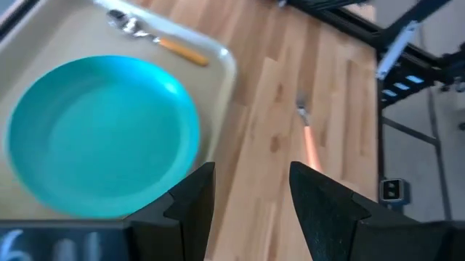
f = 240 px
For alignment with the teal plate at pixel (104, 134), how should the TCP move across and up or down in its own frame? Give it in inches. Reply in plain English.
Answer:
Move the gripper 8.3 in left and 2.8 in down.
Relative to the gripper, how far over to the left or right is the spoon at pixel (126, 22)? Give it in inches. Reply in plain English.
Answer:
My estimate is 8.2 in left.
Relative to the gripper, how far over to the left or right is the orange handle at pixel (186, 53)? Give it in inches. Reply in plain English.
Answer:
My estimate is 4.1 in left.
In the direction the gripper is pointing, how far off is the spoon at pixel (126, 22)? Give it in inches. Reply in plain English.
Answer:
14.7 in forward.
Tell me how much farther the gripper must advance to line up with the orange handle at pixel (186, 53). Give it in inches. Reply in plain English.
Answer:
15.3 in or so.
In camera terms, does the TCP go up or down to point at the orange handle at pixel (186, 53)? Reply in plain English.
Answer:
Go up.
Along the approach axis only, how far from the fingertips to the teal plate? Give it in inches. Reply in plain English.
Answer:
About 9.5 in along the axis.
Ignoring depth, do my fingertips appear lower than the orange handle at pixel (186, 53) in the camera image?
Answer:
Yes.
